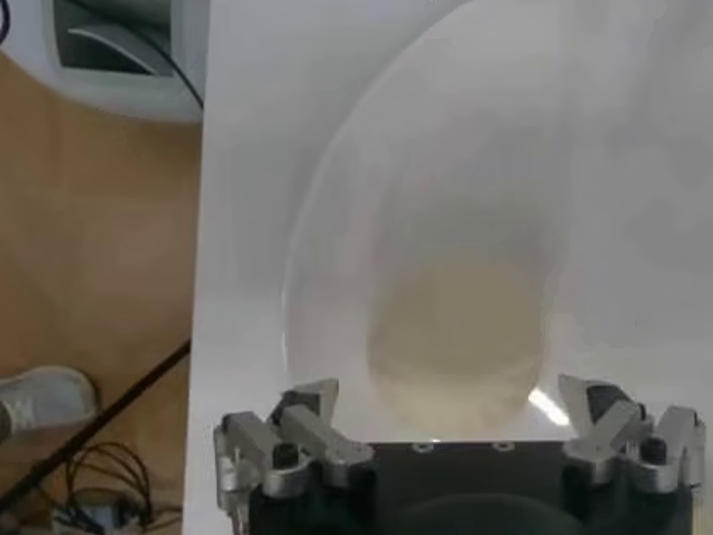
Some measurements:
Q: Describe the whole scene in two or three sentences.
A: A gripper with two metal jaws is over a white surface, where there is a large, pale round shape like a plate with a blurry cream-coloured rounded object on it. To the left is a brown floor with a shoe, a dark pole and some coiled black cables. Part of a white object with a dark opening shows in the top left corner.
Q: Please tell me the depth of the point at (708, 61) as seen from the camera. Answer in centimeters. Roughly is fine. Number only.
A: 21
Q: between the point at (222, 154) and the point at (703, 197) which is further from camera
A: point at (222, 154)
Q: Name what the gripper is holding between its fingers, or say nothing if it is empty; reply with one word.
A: Nothing
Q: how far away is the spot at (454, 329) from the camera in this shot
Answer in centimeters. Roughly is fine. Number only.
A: 26
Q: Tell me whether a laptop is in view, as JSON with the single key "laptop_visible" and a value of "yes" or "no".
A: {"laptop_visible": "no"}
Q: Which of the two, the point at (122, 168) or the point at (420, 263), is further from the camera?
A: point at (122, 168)
